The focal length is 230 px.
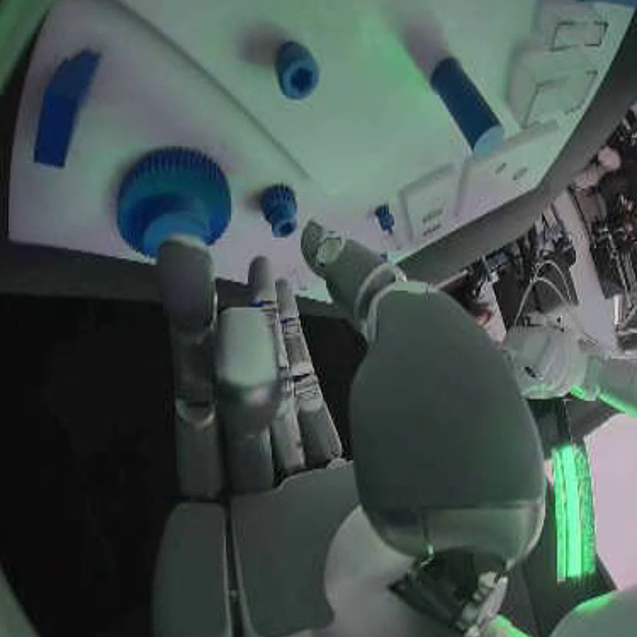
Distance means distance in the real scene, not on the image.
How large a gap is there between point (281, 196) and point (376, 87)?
2.97 inches

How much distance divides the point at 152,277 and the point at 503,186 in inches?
14.76

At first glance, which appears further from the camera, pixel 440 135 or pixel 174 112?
pixel 440 135

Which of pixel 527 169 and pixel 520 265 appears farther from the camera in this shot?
pixel 520 265

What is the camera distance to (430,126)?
115 mm

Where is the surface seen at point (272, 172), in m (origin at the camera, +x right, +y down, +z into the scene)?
(-0.028, -0.069, 0.126)

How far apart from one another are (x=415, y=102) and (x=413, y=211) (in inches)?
4.78

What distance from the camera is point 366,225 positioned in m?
0.218

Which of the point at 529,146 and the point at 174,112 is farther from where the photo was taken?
the point at 529,146

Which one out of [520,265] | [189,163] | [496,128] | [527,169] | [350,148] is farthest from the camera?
[520,265]

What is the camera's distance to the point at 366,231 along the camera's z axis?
22.9 centimetres

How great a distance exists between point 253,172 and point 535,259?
2.817 ft

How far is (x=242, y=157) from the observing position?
109 millimetres

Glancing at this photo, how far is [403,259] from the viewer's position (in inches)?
13.64

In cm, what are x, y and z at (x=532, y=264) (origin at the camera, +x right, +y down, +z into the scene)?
(70.2, -15.7, 54.5)

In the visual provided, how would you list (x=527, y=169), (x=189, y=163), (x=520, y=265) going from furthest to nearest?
(x=520, y=265) → (x=527, y=169) → (x=189, y=163)

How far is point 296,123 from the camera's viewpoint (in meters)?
0.096

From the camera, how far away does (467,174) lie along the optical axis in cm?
17.1

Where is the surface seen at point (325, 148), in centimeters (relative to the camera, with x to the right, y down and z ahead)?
(0.2, -7.6, 11.6)

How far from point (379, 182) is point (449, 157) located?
2.55 inches

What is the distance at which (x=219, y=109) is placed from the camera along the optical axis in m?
0.082

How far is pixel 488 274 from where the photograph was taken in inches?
43.55
